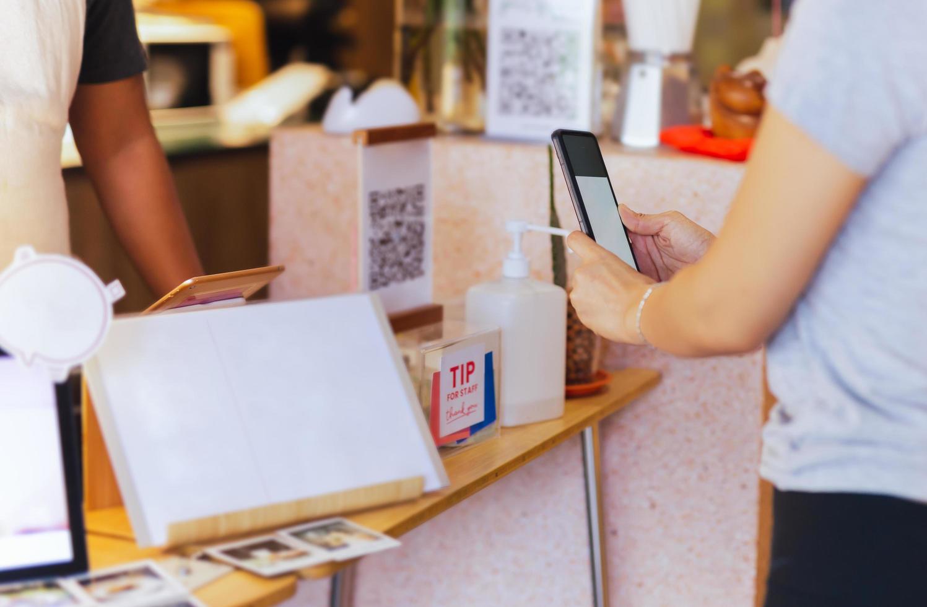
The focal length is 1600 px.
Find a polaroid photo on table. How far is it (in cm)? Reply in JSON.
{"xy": [340, 539], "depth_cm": 126.0}
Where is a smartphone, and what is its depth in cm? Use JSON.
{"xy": [591, 192], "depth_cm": 147.7}
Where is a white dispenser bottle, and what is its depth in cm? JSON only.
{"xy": [526, 334], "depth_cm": 161.5}
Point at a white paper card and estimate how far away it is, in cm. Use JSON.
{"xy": [255, 409], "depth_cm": 129.2}
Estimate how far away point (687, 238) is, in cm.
149.3
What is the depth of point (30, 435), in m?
1.219
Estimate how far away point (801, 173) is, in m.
1.112
